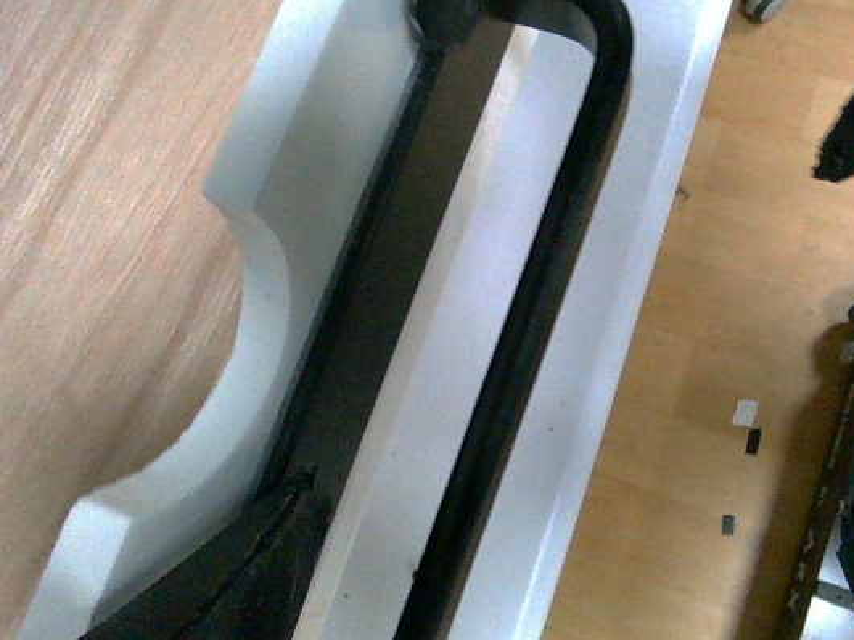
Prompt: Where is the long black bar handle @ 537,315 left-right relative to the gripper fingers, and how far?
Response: left by 5 millimetres

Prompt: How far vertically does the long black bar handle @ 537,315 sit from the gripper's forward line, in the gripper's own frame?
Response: up by 24 millimetres

